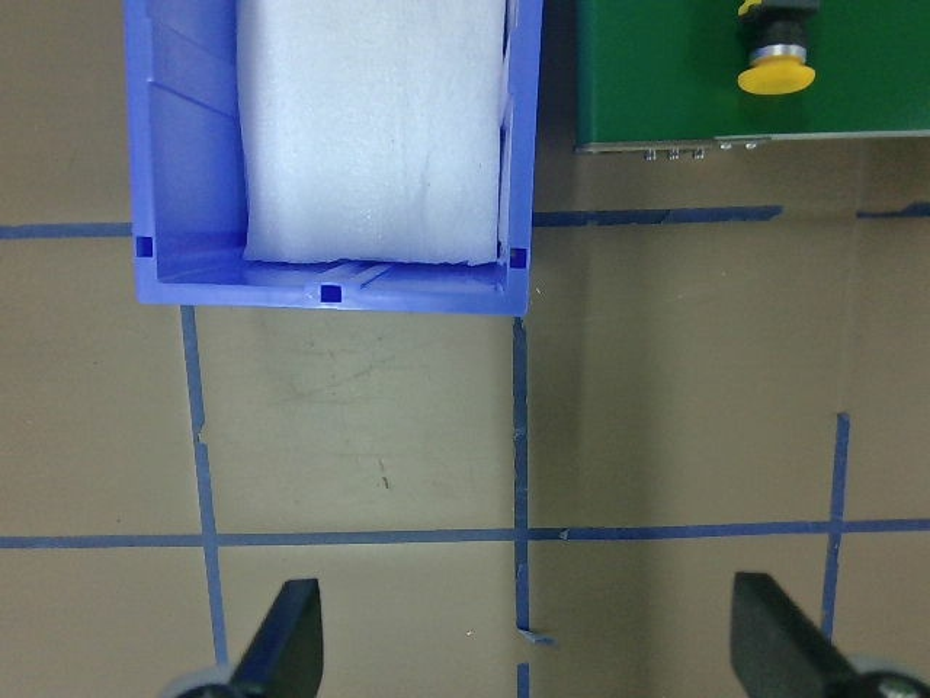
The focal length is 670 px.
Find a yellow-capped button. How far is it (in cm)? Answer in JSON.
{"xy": [776, 73], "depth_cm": 36.8}
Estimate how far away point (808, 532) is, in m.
0.517
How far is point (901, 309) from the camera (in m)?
0.483
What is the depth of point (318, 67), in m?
0.423
